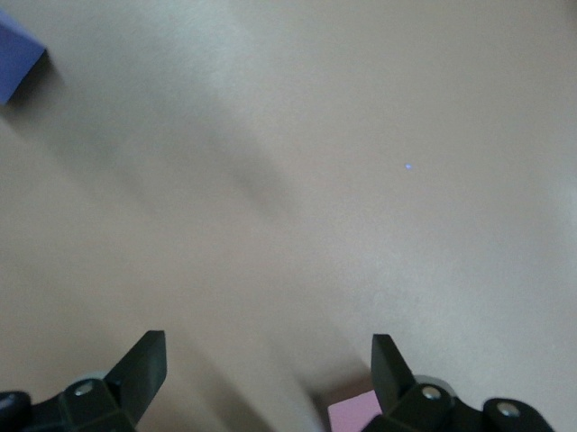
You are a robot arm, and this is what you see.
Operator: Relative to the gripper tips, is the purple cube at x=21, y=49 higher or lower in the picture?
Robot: In the picture, the purple cube at x=21, y=49 appears higher than the gripper tips.
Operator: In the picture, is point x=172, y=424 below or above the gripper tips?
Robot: Point x=172, y=424 appears below the gripper tips in the picture.
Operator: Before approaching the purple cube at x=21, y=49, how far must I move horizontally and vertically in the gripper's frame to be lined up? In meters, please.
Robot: Move the gripper 0.199 m to the left and 0.184 m up.
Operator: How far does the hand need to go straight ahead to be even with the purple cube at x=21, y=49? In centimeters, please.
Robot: It's 12.1 cm.
